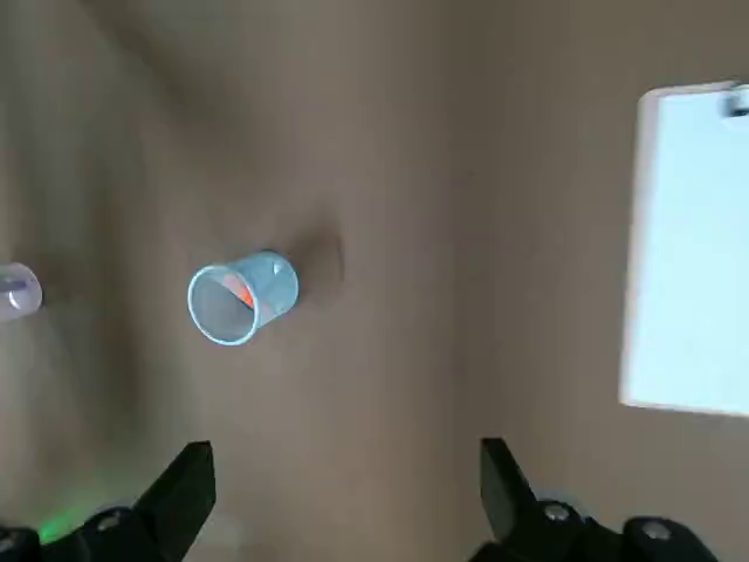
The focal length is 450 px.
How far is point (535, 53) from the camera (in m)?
0.419
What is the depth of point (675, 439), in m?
0.465
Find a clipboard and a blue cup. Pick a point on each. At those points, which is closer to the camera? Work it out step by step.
Clipboard: at (685, 350), depth ≈ 44.2 cm
Blue cup: at (235, 297), depth ≈ 54.6 cm
Compare the depths: 44.2 < 54.6
Answer: clipboard
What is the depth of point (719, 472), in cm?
46.0
